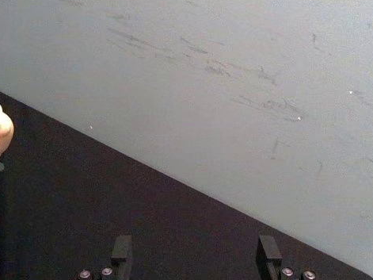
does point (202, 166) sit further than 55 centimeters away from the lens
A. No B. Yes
A
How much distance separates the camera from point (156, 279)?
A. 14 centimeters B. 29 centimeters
B
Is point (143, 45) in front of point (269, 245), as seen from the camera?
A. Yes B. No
B
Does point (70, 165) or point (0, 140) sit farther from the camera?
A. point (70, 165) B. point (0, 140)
A
